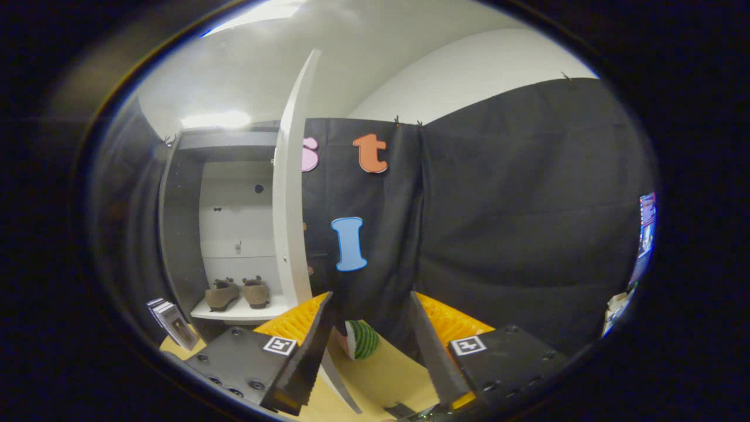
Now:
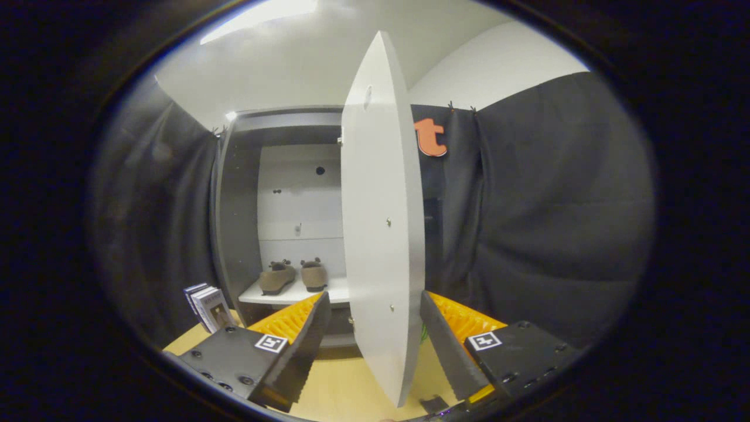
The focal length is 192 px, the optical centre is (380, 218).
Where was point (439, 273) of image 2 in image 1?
[382, 286]
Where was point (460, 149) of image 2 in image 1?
[401, 165]
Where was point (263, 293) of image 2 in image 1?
[211, 309]
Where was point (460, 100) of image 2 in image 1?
[406, 115]
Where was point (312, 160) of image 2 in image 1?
[251, 178]
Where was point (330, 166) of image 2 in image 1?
[267, 185]
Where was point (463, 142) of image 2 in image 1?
[405, 157]
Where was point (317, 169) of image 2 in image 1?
[255, 187]
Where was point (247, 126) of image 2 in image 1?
[188, 144]
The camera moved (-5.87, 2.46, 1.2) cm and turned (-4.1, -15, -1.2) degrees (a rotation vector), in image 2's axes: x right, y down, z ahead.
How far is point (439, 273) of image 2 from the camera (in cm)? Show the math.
In image 1: (382, 286)
Lens distortion: too large to triangulate
Depth by eye ≈ 95.5 cm
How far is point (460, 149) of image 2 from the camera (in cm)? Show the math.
In image 1: (401, 165)
Lens distortion: too large to triangulate
Depth by eye ≈ 94.6 cm
